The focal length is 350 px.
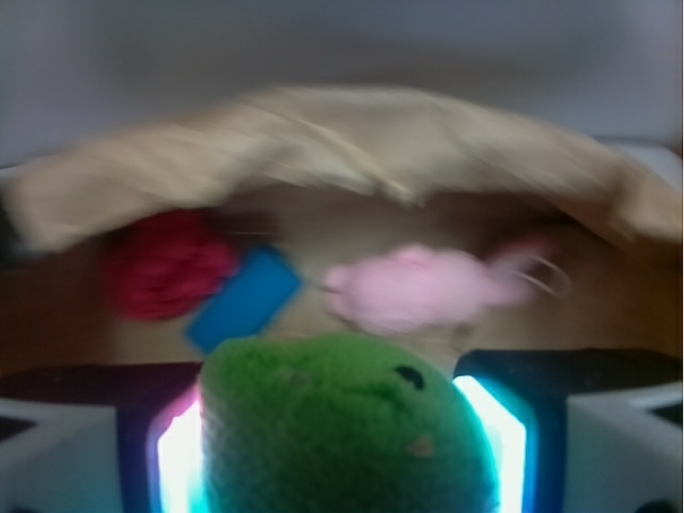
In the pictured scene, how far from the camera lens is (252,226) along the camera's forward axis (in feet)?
0.679

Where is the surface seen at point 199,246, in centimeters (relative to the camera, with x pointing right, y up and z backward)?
(-6.3, 0.7, -17.5)

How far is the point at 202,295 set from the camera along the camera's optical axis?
18.9 cm

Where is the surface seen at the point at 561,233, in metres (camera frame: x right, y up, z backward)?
(0.135, 0.016, -0.195)

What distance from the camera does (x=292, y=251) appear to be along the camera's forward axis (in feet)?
0.677

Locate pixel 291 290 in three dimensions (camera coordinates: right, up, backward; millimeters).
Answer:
(-19, -16, -199)

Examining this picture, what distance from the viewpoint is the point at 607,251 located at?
7.12 inches

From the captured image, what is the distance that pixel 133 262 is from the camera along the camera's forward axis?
0.568ft

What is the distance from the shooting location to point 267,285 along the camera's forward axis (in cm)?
19.8

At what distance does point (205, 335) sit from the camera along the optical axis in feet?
0.648

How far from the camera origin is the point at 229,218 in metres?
0.206

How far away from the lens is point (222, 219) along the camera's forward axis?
0.676 feet
